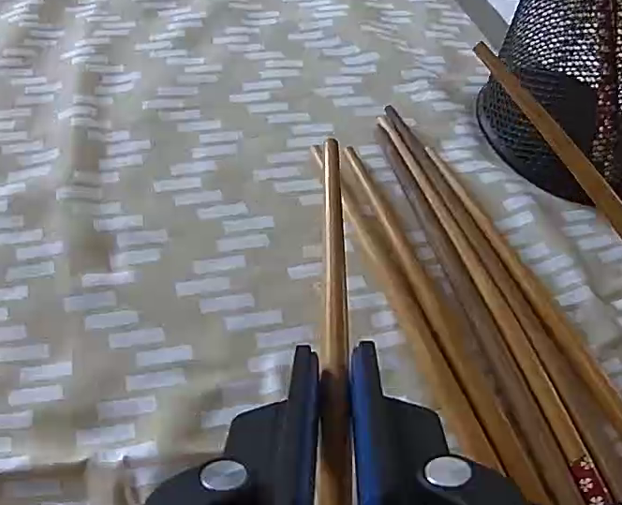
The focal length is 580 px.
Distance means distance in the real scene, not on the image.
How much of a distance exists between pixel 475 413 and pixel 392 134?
11.3 cm

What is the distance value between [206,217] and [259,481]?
0.12 metres

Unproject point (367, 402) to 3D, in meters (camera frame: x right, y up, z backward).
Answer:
(0.010, -0.027, -0.100)

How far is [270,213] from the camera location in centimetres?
19.1

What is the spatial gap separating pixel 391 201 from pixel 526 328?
0.06m

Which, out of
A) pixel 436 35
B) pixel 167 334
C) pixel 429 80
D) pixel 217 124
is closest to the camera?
pixel 167 334

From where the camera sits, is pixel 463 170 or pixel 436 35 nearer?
pixel 463 170

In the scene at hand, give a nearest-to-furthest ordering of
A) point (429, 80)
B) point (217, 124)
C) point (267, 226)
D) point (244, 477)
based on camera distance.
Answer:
point (244, 477) < point (267, 226) < point (217, 124) < point (429, 80)

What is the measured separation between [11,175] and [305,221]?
10.7 centimetres

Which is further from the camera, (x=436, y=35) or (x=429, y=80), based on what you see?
(x=436, y=35)

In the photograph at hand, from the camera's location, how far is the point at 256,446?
3.65 inches

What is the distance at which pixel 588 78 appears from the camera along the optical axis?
17.7cm

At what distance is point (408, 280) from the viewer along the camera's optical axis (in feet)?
0.59

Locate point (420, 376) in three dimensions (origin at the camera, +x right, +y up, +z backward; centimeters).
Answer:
(3.1, -3.6, -16.2)

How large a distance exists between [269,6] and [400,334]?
18.1 centimetres

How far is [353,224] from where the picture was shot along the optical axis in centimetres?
19.2

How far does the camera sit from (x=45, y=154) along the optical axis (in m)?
0.19

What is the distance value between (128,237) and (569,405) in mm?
146

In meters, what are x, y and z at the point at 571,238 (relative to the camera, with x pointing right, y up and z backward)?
(0.097, 0.004, -0.200)

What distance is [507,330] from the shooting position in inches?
6.70

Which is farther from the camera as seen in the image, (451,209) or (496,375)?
(451,209)

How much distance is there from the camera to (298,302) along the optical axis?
173mm

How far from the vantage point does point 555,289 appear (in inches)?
7.30
